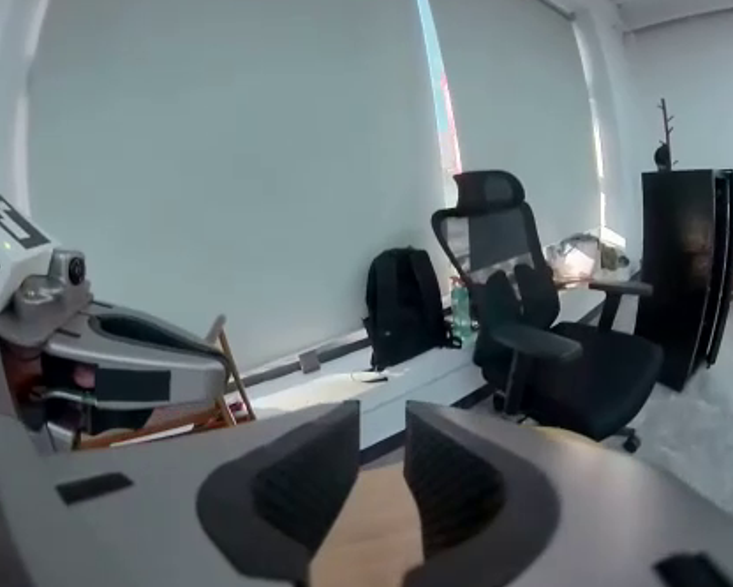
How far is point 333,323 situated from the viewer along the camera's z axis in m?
1.157

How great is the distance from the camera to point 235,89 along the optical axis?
0.780 m

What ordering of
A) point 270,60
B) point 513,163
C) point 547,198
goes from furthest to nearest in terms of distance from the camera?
point 547,198
point 513,163
point 270,60

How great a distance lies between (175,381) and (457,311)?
1.193 meters

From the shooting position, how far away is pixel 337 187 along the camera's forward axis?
1024 mm

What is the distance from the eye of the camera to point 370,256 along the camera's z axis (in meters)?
1.151

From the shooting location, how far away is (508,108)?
123.6cm

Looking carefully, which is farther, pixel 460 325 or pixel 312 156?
pixel 460 325

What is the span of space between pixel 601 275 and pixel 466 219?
1.501 m

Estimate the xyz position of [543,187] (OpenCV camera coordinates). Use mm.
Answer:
(1170, -688, 1474)

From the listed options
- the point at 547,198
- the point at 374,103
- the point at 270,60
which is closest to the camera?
the point at 270,60

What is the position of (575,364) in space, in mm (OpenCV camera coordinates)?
(670, 240, 718)

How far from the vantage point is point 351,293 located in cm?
115.7

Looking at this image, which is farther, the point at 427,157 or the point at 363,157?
the point at 427,157

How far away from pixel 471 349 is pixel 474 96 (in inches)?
51.83

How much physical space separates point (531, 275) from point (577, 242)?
1.015 m

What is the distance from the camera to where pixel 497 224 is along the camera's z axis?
1.010 m

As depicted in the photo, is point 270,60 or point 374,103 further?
point 374,103

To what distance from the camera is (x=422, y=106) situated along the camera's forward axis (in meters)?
1.066

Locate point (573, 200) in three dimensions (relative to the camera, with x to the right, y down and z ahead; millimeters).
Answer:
(1589, -698, 1646)

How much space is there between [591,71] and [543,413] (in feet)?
9.380

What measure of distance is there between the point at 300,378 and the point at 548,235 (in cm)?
177.8

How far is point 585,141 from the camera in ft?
5.293
